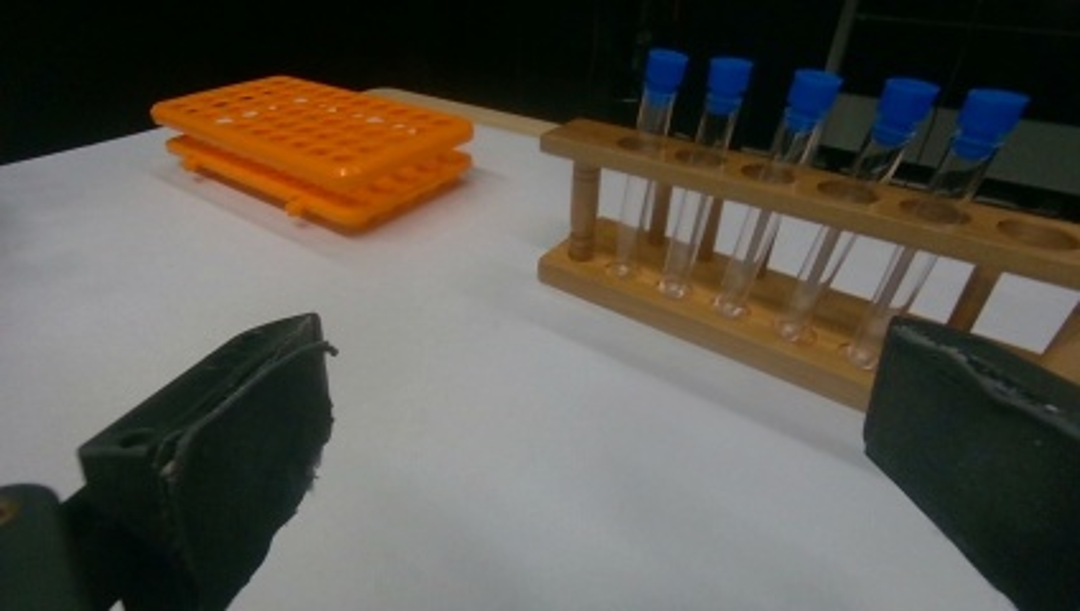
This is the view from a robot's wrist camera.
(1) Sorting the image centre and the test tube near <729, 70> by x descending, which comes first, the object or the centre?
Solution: The object.
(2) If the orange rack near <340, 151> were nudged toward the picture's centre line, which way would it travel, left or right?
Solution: Right.
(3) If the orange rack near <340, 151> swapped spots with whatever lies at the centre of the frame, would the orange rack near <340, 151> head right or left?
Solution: Right.
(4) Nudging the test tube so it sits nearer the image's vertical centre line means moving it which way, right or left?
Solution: Left.
